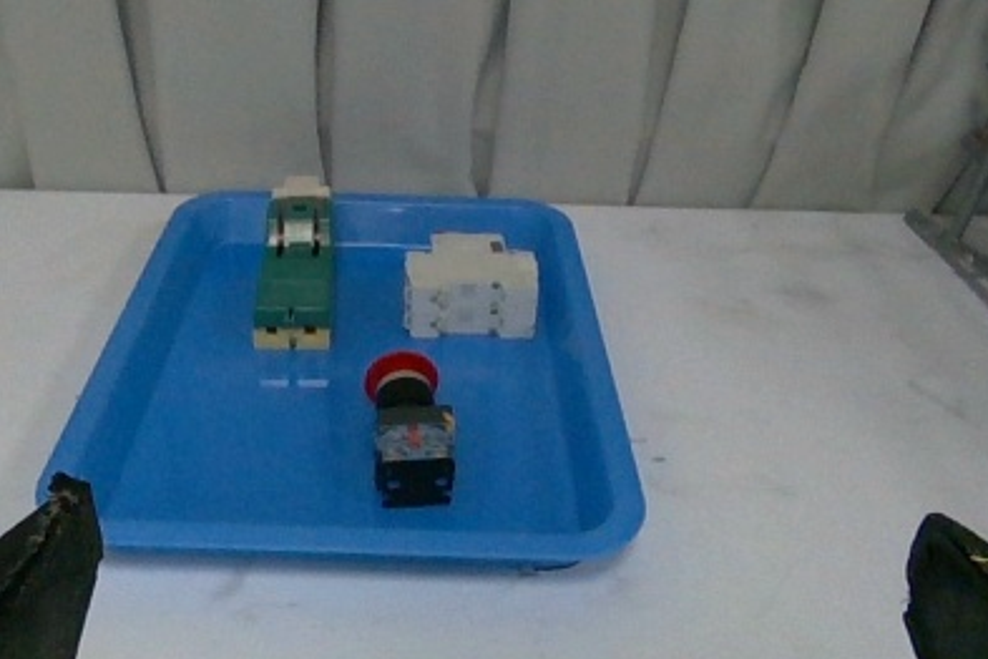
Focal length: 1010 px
**Question:** quick check: the blue tray at 197,479 left or right of the tool tip
Reply in plain English.
**Answer:** From what I can see, left.

**Question:** Please report the distance between the lens and the button at 411,428. Reply in plain English.
**Answer:** Looks like 47 centimetres.

**Question:** How far away does the blue tray at 197,479 sit from the point where this was shot? Reply in plain English.
**Answer:** Depth: 48 centimetres.

